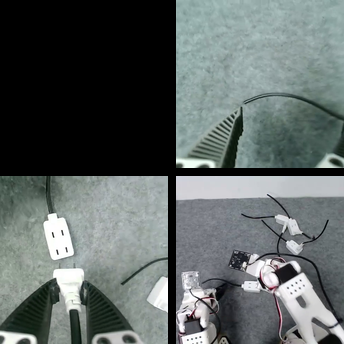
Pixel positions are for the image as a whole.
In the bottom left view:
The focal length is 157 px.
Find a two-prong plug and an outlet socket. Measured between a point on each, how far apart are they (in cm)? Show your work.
Two-prong plug: pixel (68, 277), depth ≈ 12.7 cm
Outlet socket: pixel (58, 239), depth ≈ 19.5 cm
Difference across the image ≈ 4.4 cm
Depth difference = 19.5 - 12.7 = 6.8 cm
Distance = √(difference across the image² + depth difference²) = √(4.4² + 6.8²) = 8.1 cm
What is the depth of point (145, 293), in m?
0.260
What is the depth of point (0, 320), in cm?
21.4
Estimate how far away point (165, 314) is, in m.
0.277
